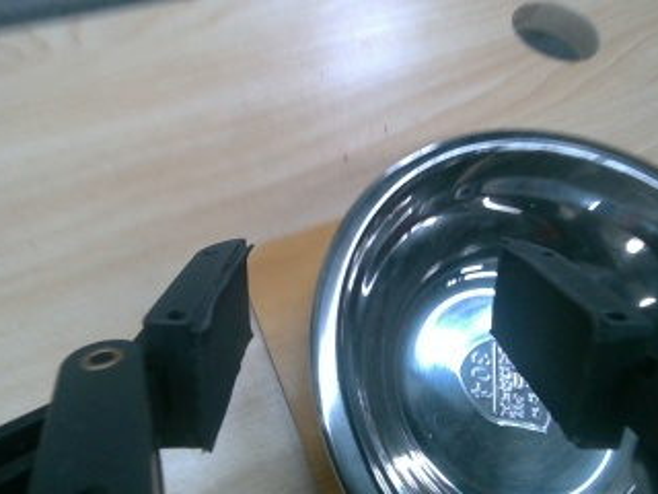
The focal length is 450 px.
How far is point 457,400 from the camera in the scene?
5.66 inches

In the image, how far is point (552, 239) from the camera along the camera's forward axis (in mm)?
146

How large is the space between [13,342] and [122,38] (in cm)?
14.7

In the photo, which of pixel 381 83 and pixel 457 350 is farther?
pixel 381 83

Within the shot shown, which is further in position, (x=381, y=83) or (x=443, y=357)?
(x=381, y=83)

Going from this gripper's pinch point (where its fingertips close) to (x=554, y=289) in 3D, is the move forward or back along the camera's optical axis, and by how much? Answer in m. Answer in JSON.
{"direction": "back", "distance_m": 0.031}

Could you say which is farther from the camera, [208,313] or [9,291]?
[9,291]

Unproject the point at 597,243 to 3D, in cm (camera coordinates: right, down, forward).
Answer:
(8.7, -0.1, 14.4)

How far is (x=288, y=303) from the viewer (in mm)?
155

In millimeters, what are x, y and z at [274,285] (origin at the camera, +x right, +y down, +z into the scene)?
(-19, 13, 158)

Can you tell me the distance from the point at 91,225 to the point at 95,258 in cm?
1.4

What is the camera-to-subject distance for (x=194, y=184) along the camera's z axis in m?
0.177

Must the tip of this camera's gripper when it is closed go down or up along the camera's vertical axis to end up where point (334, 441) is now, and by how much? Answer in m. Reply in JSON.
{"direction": "down", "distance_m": 0.033}

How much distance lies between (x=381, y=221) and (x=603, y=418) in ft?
0.220

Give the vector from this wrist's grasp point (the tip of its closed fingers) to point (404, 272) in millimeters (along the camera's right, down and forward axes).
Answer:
(14, 0, 22)

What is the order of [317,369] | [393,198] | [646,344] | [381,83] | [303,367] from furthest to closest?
[381,83] → [303,367] → [393,198] → [317,369] → [646,344]

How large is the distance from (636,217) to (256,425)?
135mm

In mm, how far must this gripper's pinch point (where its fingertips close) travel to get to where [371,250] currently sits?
9

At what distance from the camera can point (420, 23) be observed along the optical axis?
236 mm

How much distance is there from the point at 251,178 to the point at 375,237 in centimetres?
7.8

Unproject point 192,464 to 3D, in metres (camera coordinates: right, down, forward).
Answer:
(-0.041, 0.065, 0.132)

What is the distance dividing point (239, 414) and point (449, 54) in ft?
0.643

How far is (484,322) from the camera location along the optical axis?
15.3 centimetres

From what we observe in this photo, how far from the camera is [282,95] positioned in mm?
203

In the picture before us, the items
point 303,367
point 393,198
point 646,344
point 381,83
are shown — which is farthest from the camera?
point 381,83

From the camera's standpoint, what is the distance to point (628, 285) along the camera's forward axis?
14.1 centimetres

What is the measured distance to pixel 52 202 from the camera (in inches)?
6.58
